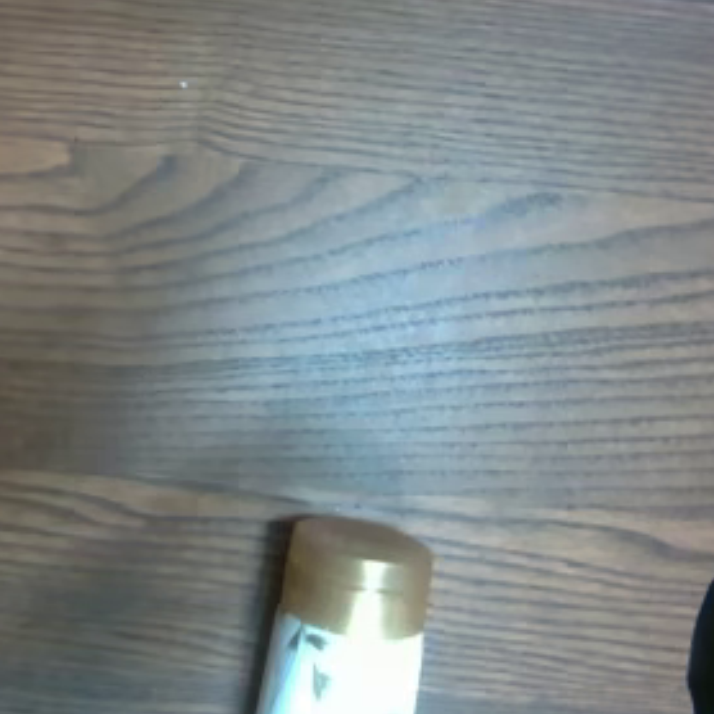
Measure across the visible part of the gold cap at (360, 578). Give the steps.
Real size ≈ 4.6 cm
Edge pixels: (286, 566), (428, 590)
Size in the image = sqrt((428 - 286)^2 + (590 - 566)^2) = 144 px
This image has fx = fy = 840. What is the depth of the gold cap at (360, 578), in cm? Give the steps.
Distance from the camera = focal length * real size / size in the image = 840 * 4.6 / 144 = 26.8 cm
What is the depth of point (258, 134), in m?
0.31
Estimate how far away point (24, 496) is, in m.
0.30
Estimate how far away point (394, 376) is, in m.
0.31
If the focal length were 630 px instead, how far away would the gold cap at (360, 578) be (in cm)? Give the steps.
Distance from the camera = focal length * real size / size in the image = 630 * 4.6 / 144 = 20.1 cm
